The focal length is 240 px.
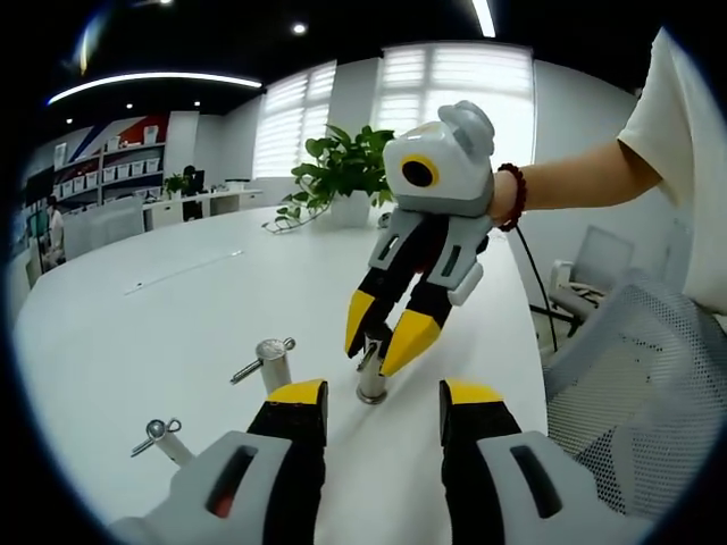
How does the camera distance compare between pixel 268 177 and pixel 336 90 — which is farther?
pixel 268 177

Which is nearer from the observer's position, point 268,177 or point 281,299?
point 281,299

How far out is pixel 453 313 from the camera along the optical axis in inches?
12.73

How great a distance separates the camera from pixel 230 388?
0.156m

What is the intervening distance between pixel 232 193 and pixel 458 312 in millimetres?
3246

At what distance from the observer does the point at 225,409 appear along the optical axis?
0.448ft

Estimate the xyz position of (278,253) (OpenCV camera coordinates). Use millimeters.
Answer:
(-216, -48, 480)

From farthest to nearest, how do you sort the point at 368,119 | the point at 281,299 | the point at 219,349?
the point at 368,119 → the point at 281,299 → the point at 219,349

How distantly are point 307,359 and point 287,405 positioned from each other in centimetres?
14.0

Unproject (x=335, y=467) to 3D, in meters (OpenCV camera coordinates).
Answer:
(-0.028, 0.122, 0.116)

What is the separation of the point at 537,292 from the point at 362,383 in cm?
238.4

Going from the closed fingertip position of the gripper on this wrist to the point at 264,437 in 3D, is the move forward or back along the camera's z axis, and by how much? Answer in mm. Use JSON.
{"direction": "back", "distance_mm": 61}

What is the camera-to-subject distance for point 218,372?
168 millimetres

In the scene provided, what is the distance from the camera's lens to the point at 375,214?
3.812 ft

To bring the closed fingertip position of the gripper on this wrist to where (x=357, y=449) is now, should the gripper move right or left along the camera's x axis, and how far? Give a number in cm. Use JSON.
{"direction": "left", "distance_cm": 1.9}

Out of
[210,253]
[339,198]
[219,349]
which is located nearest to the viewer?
[219,349]

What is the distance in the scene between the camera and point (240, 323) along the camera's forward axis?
0.799 feet

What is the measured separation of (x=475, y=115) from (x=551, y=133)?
7.695ft

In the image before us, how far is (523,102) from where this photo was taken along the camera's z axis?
1.540m

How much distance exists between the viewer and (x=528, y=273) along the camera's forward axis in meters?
1.994

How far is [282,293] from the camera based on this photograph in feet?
1.064

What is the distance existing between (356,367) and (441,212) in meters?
0.154

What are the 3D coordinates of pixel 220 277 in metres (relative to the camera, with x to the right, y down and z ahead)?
(-0.269, 0.002, 0.342)

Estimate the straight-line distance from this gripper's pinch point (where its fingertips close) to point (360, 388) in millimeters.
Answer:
70

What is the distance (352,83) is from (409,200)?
3.174 meters

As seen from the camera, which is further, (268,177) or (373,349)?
(268,177)

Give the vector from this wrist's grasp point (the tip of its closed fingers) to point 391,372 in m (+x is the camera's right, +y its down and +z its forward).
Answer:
(0.004, 0.004, 0.031)
